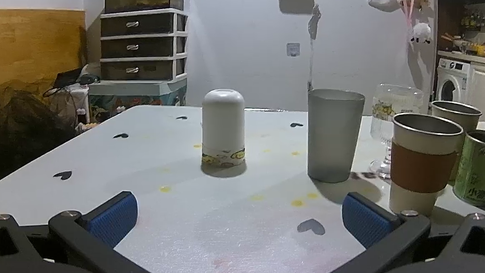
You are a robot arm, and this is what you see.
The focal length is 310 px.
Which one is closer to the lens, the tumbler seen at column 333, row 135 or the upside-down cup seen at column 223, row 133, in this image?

tumbler

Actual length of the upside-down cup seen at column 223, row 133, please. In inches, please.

4.4

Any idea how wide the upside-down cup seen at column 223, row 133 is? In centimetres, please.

6.1

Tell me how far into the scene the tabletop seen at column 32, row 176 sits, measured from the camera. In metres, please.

0.380

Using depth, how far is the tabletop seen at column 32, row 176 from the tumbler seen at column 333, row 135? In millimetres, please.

425

